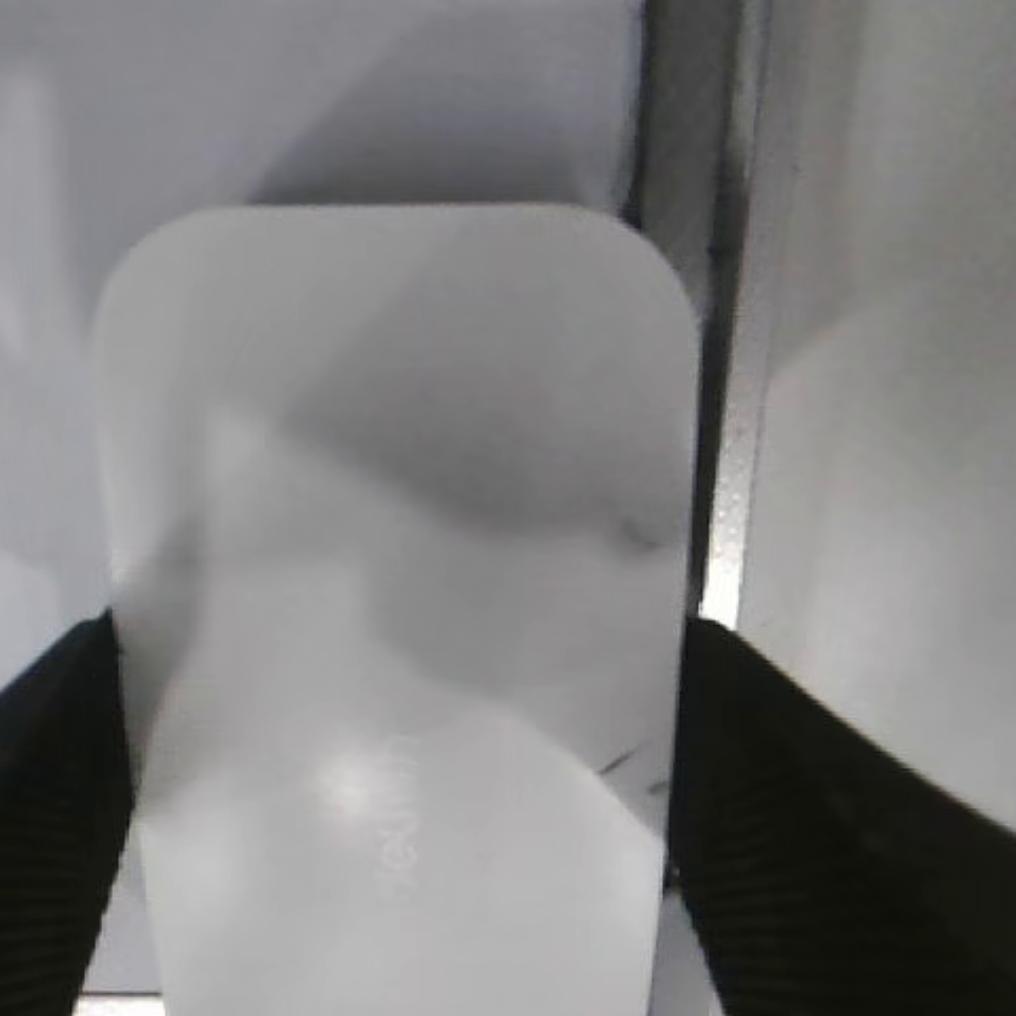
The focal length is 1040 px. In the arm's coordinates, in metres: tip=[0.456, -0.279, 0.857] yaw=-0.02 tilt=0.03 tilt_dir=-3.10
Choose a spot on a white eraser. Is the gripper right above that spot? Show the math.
White eraser: pixel (401, 532)
Where the gripper would land: (395, 686)
Offset right in the picture: about 0.002 m
Offset up in the picture: about 0.024 m
Picture right, in the arm's axes = (cos(yaw), sin(yaw)) = (cos(-0.02), sin(-0.02)) = (1.000, -0.020)
Picture up, in the arm's axes = (-sin(yaw), cos(yaw)) = (0.020, 1.000)
Move = offset right * picture right + offset up * picture up = 0.002 * (1.000, -0.020) + 0.024 * (0.020, 1.000) = (0.002, 0.024) m
New position = tip + move = (0.456, -0.279) + (0.002, 0.024) = (0.458, -0.255) m
Length of the move = sqrt(0.002^2 + 0.024^2) = 0.024 m
Lined up (within 0.02 m)? 0.024 >= 0.02, so no
